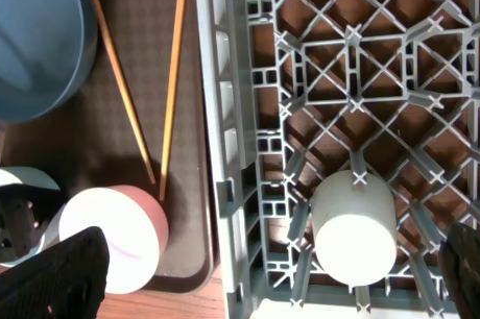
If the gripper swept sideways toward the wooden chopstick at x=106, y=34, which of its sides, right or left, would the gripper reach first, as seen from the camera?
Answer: right
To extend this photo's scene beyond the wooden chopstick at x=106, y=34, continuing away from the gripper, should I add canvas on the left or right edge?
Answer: left
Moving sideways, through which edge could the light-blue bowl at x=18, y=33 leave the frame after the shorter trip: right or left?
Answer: left
